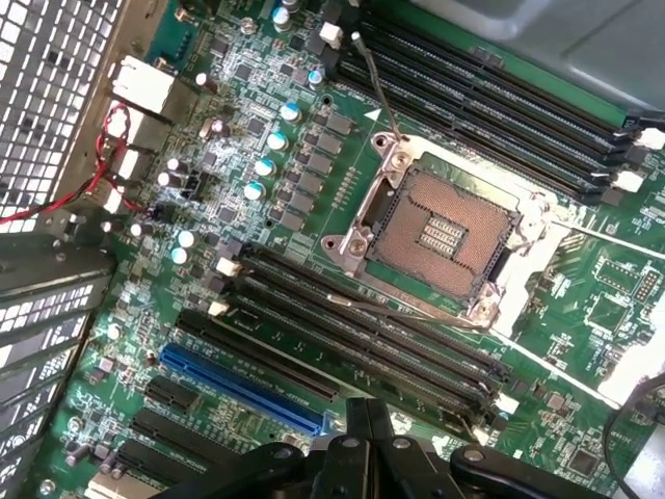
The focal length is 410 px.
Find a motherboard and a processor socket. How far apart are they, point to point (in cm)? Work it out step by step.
Motherboard: pixel (260, 125), depth ≈ 20.2 cm
Processor socket: pixel (442, 234), depth ≈ 20.3 cm
Gap across the image ≈ 10.5 cm
Depth gap = 20.3 − 20.2 = 0.1 cm
Distance = √(gap across the image² + depth gap²) = √(10.5² + 0.1²) = 10.5 cm
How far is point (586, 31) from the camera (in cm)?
15.7
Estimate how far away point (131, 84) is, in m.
0.17
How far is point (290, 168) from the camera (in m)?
0.20
